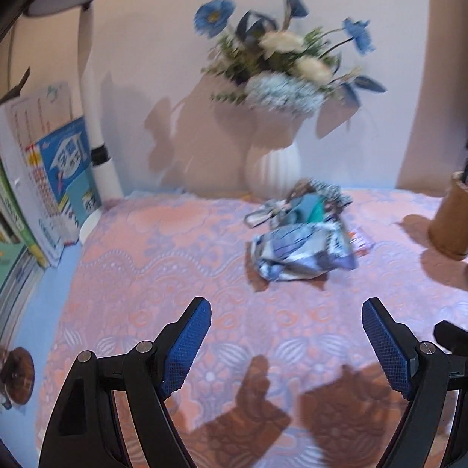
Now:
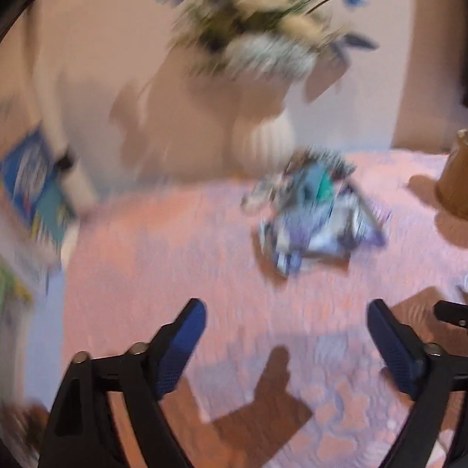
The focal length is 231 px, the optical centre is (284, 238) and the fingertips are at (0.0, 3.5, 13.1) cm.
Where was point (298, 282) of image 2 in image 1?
[275, 291]
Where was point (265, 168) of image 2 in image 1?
[271, 192]
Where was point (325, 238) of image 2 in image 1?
[304, 254]
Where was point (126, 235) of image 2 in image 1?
[141, 228]
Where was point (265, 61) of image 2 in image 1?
[278, 96]
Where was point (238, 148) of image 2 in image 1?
[249, 171]
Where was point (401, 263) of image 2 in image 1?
[375, 290]
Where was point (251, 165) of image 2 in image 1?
[259, 188]
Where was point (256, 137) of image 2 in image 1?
[265, 163]
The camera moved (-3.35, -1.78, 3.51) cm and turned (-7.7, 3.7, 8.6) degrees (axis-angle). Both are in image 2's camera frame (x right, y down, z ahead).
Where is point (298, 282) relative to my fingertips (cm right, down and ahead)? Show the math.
In image 1: (275, 291)
Lens distortion: small
Without the rotation = (275, 291) rotated by (7.7, -3.7, -8.6) degrees = (266, 261)
Disparity in x = 266 − 298 = -32 px
Pixels from centre = 266 − 284 = -18 px
Depth = (focal length × move right − pixels from centre × move ahead) ÷ disparity = (231 × (-3.35) − (-18) × 3.51) ÷ (-32) = (-773.85 − (-63.18)) ÷ (-32) = -710.67 ÷ (-32) = 22.2 cm
Right of the camera = (x − centre x) × depth ÷ focal length = (298 − 284) × 22.2 ÷ 231 = 1.3 cm
Down from the camera = (y − centre y) × depth ÷ focal length = (282 − 238) × 22.2 ÷ 231 = 4.2 cm
Offset = (right, down, depth) − fingertips = (1.3, 4.2, 22.2) − (0.0, 3.5, 13.1) = (1.3, 0.7, 9.1) cm
Is that point where the fingertips would close? no
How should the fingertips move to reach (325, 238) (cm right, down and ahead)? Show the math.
In image 1: (304, 254)
Lens distortion: small
Without the rotation = (304, 254) rotated by (7.7, -3.7, -8.6) degrees = (289, 221)
Disparity in x = 289 − 325 = -36 px
Pixels from centre = 289 − 284 = 5 px
Depth = (focal length × move right − pixels from centre × move ahead) ÷ disparity = (231 × (-3.35) − 5 × 3.51) ÷ (-36) = (-773.85 − 17.55) ÷ (-36) = -791.4 ÷ (-36) = 22.0 cm
Right of the camera = (x − centre x) × depth ÷ focal length = (325 − 284) × 22.0 ÷ 231 = 3.9 cm
Down from the camera = (y − centre y) × depth ÷ focal length = (238 − 238) × 22.0 ÷ 231 = 0.0 cm
Offset = (right, down, depth) − fingertips = (3.9, 0.0, 22.0) − (0.0, 3.5, 13.1) = (3.9, -3.5, 8.9) cm
Is that point where the fingertips would close? no
